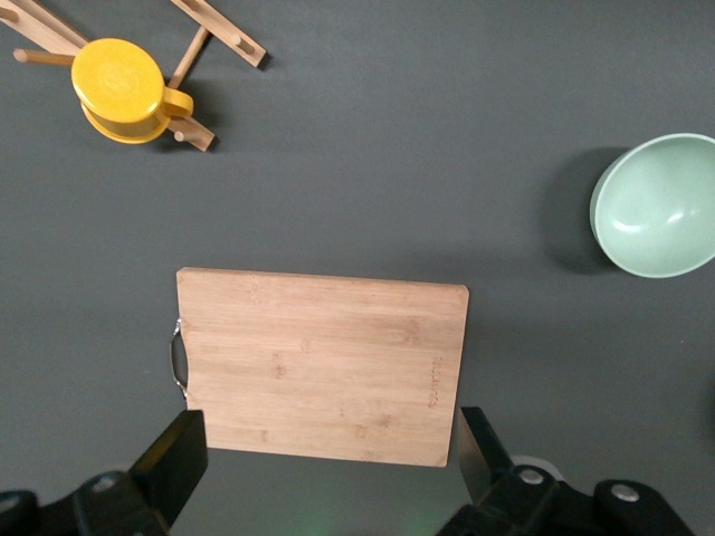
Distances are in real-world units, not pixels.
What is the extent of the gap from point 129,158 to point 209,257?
0.449 feet

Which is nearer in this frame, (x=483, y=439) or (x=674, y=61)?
(x=483, y=439)

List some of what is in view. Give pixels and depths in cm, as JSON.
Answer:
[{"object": "board", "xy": [322, 364], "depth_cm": 51.2}]

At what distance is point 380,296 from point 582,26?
1.088ft

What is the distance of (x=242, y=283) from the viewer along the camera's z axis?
0.489 meters

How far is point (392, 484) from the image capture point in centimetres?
56.8

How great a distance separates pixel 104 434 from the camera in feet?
1.887

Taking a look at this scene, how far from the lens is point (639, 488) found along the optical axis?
0.316 feet

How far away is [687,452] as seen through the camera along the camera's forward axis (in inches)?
20.83

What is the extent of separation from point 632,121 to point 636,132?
1.2 cm

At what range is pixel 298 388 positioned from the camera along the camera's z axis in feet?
1.717

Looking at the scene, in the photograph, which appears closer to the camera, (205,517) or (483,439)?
(483,439)

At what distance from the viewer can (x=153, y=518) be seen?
0.085 m

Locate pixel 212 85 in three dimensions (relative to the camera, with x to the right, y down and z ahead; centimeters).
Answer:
(-15.3, -19.4, 44.5)

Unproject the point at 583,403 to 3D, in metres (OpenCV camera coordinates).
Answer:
(0.269, 0.158, 0.519)

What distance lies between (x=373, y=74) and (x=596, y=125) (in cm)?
23.0

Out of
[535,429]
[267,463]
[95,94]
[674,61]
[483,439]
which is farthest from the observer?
[267,463]

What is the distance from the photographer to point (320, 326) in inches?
19.61
